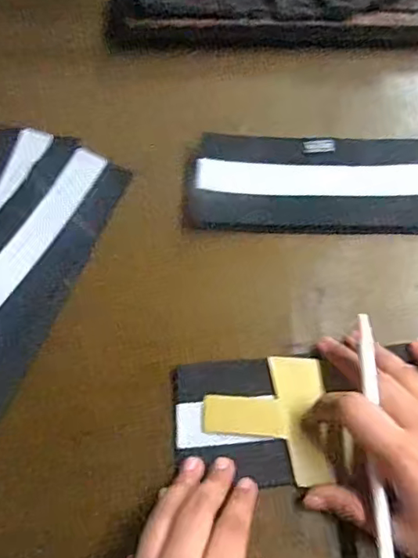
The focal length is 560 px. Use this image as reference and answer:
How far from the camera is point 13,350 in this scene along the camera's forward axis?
39.6cm

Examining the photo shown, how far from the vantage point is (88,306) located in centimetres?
41.5

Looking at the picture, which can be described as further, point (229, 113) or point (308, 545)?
point (229, 113)

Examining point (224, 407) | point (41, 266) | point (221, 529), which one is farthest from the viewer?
point (41, 266)

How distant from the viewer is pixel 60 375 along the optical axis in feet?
1.328

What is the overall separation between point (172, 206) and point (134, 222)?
0.105 feet

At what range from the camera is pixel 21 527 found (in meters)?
0.375

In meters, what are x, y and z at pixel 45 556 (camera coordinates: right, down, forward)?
(-0.105, 0.177, 0.377)

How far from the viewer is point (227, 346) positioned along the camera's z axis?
1.350 feet

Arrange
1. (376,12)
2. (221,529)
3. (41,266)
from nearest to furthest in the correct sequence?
(221,529), (41,266), (376,12)

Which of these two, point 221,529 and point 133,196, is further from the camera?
point 133,196

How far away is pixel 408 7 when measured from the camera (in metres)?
0.462

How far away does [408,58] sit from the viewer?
1.569 ft

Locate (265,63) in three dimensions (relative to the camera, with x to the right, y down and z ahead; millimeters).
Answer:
(51, -192, 482)

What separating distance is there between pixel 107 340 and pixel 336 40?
0.324 meters

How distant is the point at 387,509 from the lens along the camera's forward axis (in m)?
0.311

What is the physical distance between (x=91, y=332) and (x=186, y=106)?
0.213m

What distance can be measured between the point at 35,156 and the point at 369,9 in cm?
31.2

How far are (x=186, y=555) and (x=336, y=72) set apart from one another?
15.44 inches

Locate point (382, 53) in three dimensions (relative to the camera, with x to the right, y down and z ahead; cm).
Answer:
(15.4, -20.0, 47.9)

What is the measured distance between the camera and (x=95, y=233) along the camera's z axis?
42.4 cm

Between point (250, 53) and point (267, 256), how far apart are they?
0.640ft

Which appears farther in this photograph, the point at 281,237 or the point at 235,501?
the point at 281,237
